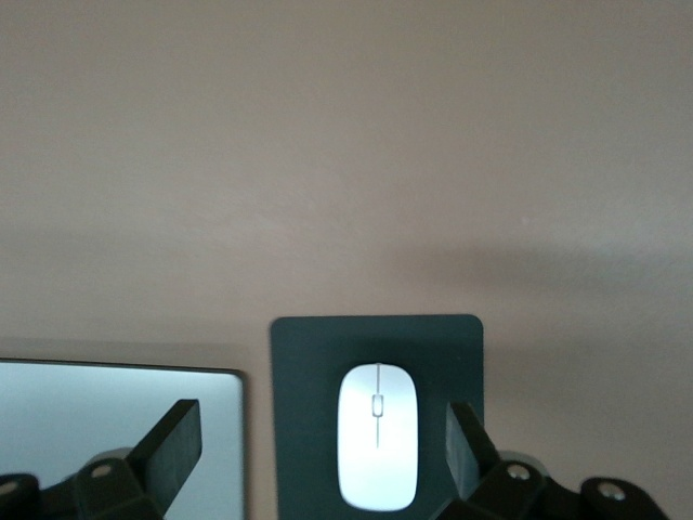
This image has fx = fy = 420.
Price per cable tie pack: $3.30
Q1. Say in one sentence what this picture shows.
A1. A white computer mouse rests on a dark mat on a plain beige surface, with black gripper fingers reaching in from the bottom of the view.

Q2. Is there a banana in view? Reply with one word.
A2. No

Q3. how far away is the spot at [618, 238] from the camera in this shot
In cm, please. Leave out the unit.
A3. 30.3

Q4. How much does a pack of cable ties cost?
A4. A pack of cable ties costs $3.30.

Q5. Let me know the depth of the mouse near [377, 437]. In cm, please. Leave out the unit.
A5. 30.8

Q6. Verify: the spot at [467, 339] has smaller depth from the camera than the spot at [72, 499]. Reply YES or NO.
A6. NO

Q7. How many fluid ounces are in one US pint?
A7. 16 US fluid ounces

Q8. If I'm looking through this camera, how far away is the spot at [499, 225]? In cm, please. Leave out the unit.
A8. 31.0

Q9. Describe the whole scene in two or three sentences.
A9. A plain beige surface fills most of the view, with a faint shadow on the right. Near the bottom, a white mouse with a scroll wheel sits on a dark rounded mat, and a flat silvery object with a dark edge lies to its left. Two black gripper fingers with visible screws reach in from the bottom corners.

